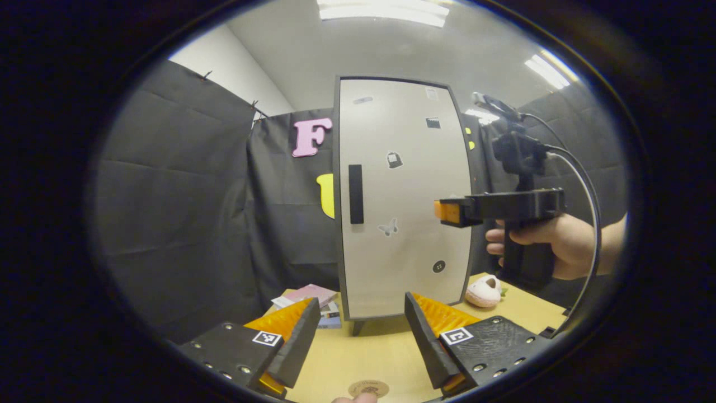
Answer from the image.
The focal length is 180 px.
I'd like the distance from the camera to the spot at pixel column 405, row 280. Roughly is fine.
Close to 437 mm.

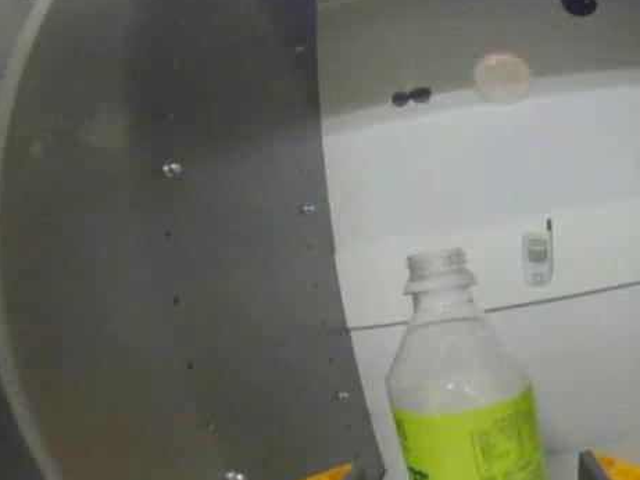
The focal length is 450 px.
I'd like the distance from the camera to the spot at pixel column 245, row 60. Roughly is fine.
Close to 294 mm.

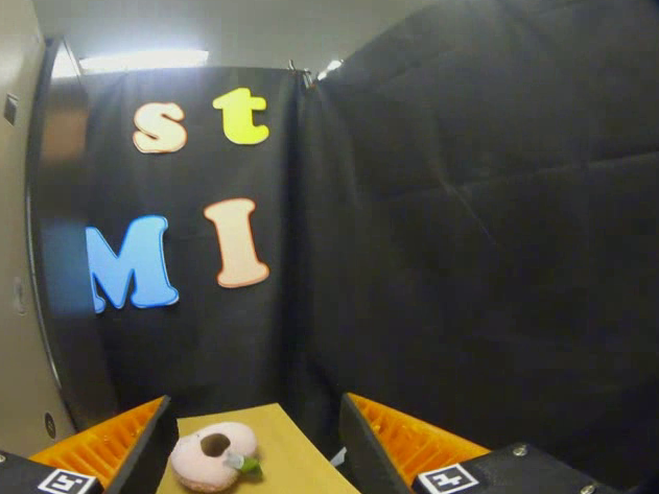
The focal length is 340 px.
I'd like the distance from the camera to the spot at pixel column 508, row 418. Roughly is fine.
Close to 568 mm.

